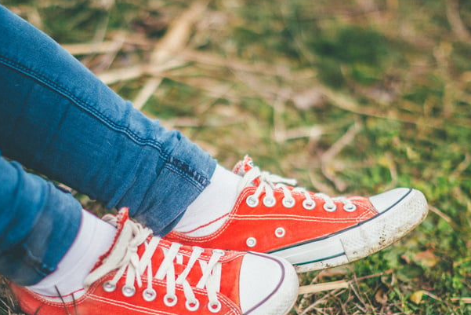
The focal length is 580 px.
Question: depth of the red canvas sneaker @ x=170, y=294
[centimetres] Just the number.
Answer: 52.6

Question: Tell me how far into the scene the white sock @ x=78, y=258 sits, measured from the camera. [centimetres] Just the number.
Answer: 48.9

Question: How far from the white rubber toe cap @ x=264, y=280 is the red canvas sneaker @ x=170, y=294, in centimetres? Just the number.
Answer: 8.7

